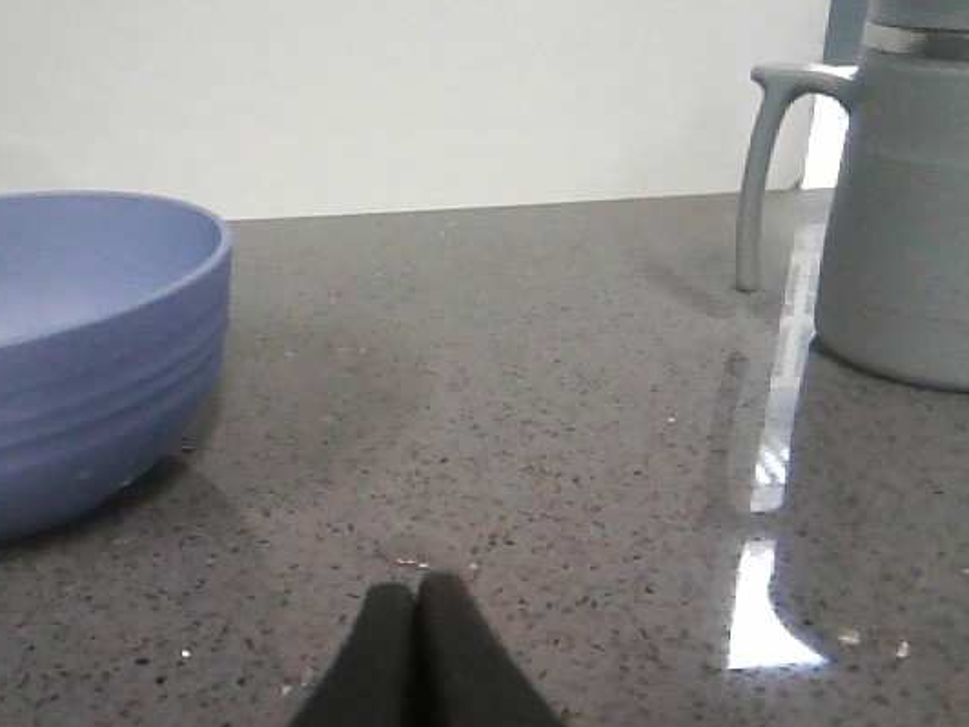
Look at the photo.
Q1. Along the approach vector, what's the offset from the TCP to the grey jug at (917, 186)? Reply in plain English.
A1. Depth-wise, along the approach, the grey jug at (917, 186) lies in front of the fingers by 0.205 metres.

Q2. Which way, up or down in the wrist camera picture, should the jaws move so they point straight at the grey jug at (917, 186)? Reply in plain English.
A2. In my own camera frame, to point at the grey jug at (917, 186) I have to go up.

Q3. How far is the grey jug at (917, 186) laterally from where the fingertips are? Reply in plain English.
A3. The off-center distance of the grey jug at (917, 186) from the gripper centerline is 0.168 metres to the right.

